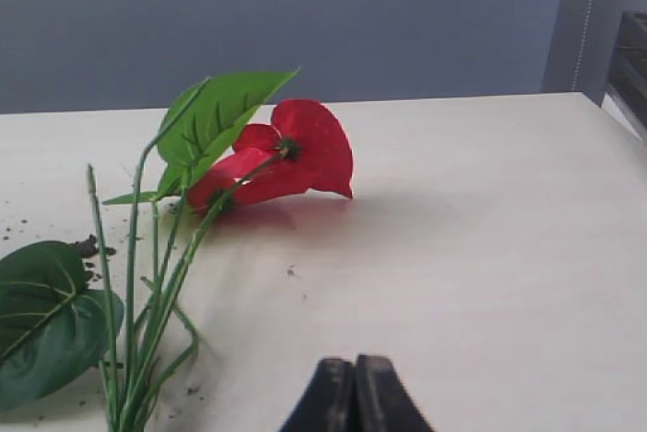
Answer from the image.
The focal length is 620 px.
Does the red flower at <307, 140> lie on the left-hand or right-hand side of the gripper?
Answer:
Left
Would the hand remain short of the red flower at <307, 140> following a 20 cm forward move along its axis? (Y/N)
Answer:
Y
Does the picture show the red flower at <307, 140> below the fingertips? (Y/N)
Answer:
N
